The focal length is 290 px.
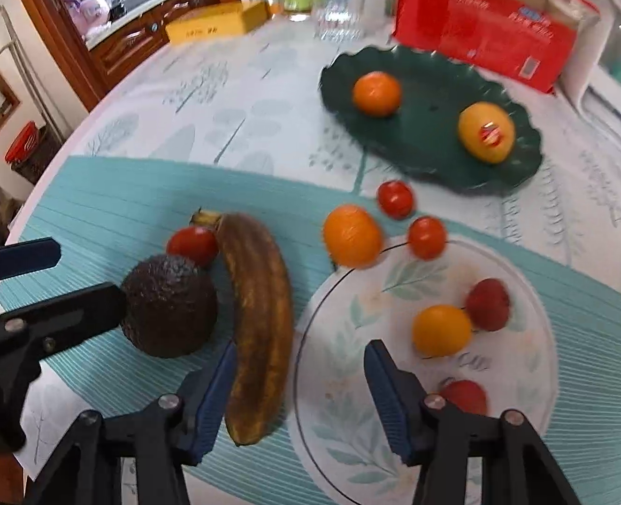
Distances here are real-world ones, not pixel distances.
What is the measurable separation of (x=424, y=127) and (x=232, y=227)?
202mm

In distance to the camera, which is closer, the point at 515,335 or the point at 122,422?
the point at 122,422

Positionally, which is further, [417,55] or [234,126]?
[417,55]

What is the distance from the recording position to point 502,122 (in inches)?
7.33

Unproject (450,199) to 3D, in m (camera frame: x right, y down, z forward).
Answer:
(0.114, -0.044, 0.213)

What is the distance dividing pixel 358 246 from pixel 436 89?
24.8 centimetres

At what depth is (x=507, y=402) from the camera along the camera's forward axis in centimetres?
14.2

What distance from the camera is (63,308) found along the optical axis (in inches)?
2.67

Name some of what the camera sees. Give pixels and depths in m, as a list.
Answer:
- brown overripe banana [260, 323]: 0.145 m
- red tomato [192, 244]: 0.177 m
- dark green plate [421, 145]: 0.233 m
- stickered yellow fruit [486, 131]: 0.191 m
- small orange fruit [440, 330]: 0.145 m
- pale floral plate [346, 445]: 0.142 m

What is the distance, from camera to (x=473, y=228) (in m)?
0.20

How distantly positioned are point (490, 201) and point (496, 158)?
4.0 centimetres

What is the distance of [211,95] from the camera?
30.0cm

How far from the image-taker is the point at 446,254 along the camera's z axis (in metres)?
0.19

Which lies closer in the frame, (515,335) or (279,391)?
(279,391)

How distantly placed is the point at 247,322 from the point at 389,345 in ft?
0.29

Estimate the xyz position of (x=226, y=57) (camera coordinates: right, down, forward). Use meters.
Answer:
(-0.124, -0.301, 0.351)

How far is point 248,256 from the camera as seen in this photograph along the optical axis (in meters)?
0.16

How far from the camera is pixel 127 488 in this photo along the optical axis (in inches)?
4.85
